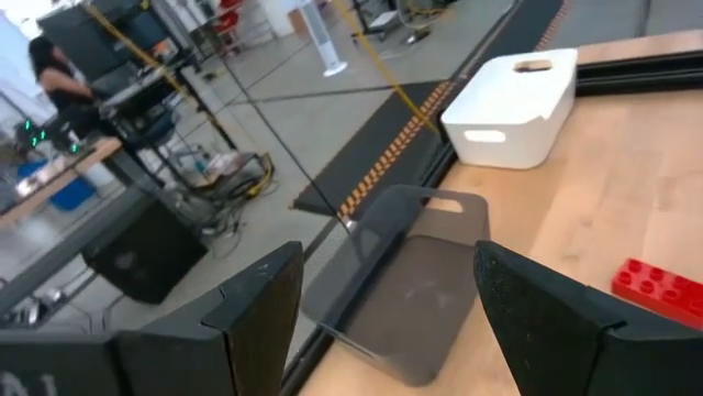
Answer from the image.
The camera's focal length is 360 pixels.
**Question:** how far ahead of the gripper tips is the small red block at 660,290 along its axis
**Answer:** Something like 15.3cm.

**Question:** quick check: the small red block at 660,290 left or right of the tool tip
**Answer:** Right, no doubt.

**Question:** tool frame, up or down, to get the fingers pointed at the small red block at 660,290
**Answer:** The gripper should go down.

